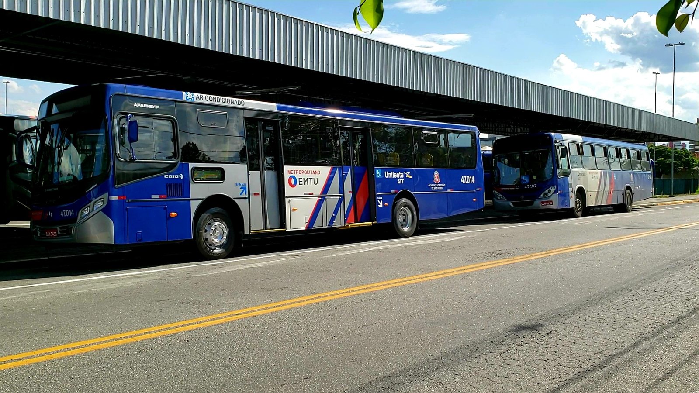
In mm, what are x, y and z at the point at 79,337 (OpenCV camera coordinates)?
(-2522, 1321, 5629)

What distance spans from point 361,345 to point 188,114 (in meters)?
7.70

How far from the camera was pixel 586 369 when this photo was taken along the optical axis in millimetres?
4781

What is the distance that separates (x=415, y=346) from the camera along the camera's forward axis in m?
5.36

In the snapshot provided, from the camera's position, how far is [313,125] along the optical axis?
46.4 ft

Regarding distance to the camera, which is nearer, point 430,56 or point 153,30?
point 153,30

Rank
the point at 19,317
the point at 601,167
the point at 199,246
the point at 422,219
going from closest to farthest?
1. the point at 19,317
2. the point at 199,246
3. the point at 422,219
4. the point at 601,167

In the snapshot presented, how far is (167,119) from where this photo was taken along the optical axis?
11359 millimetres

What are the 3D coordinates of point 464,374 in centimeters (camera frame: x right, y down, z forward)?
(89, 137, 464)

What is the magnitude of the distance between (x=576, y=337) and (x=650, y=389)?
53.9 inches

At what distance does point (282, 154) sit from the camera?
13266 mm

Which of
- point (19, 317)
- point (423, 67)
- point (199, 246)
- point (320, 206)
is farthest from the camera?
point (423, 67)

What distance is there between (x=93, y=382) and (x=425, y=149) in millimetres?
13473

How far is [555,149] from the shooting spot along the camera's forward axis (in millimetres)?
23609

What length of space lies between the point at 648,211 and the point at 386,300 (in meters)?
24.8

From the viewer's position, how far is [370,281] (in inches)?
341

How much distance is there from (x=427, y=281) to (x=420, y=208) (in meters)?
8.11

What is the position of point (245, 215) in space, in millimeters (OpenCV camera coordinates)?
(-2140, 399, 12367)

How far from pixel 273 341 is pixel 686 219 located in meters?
20.2

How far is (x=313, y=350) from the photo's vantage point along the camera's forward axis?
17.1ft

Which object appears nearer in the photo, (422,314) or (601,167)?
(422,314)

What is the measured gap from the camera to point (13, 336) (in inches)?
224
